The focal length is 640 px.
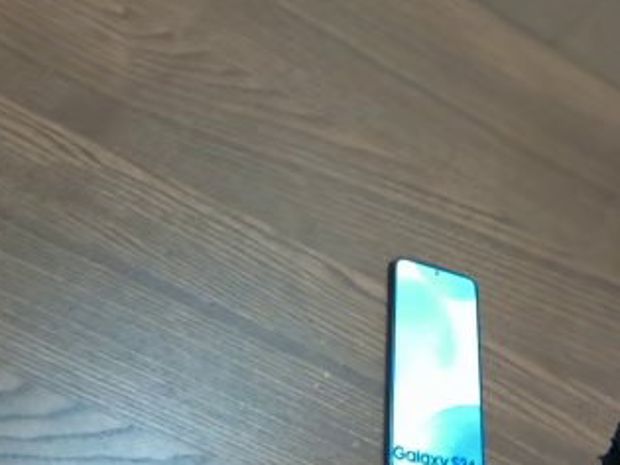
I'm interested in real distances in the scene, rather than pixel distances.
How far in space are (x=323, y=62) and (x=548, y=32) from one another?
299 mm

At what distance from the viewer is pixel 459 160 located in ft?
1.878

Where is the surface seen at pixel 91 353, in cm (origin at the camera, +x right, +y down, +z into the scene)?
(-12.9, 7.1, 36.5)

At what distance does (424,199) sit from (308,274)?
0.448 feet

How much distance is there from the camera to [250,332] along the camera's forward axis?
1.366 ft

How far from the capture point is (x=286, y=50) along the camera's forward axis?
53.3 cm

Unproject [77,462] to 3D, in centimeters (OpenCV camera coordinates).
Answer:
(-12.8, 12.6, 33.8)

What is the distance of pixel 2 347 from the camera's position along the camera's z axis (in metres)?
0.344

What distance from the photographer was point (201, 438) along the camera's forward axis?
1.228 ft

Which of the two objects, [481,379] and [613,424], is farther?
[613,424]

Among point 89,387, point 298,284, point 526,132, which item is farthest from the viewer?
point 526,132

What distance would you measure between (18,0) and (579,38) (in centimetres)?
56.2

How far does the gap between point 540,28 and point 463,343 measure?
397mm

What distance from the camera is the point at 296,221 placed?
1.533ft

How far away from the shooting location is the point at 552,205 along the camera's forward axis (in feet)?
1.984

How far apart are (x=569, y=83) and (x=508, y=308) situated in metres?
0.297

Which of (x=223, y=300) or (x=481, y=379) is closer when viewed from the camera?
(x=223, y=300)

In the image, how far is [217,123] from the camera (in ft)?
1.548

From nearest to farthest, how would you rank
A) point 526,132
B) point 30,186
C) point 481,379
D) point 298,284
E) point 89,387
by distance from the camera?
point 89,387 → point 30,186 → point 298,284 → point 481,379 → point 526,132

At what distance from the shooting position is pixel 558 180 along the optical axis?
62.4cm

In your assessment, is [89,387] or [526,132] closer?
[89,387]

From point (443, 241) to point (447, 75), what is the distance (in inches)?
7.01

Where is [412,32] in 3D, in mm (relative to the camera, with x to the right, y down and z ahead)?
(95, -188, 617)
